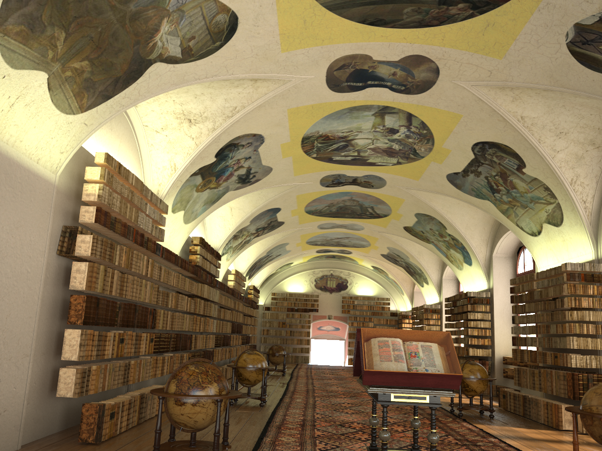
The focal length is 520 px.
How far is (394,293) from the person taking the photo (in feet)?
124

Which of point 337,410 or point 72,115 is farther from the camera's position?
point 337,410

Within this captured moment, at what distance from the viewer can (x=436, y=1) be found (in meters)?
8.80

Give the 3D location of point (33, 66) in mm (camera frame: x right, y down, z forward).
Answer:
(-3502, -2221, 6832)

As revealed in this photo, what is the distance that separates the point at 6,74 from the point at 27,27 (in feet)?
2.12

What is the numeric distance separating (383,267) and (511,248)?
611 inches

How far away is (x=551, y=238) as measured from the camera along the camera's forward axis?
14531 mm

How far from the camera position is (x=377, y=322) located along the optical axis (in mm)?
36588

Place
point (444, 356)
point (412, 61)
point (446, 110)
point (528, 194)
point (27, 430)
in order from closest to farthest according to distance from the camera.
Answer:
point (444, 356)
point (27, 430)
point (412, 61)
point (446, 110)
point (528, 194)

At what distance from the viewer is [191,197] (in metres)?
14.6

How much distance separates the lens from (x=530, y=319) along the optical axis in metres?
14.3

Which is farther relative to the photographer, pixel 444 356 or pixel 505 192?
pixel 505 192

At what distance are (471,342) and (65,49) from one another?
1715cm

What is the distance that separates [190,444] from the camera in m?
7.20

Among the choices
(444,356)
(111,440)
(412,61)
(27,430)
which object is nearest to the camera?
(444,356)

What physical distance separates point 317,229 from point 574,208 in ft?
51.4

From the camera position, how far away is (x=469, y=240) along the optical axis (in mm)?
20235

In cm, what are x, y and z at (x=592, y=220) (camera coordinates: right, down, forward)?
(713, -38, 1276)

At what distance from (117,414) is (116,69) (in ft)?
18.6

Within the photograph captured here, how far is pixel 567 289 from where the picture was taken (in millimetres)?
12225

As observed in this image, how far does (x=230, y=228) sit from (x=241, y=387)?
6.14m

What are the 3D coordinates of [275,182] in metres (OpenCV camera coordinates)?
(-0.88, -1.84, 17.85)

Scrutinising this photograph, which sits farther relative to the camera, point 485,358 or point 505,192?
point 485,358
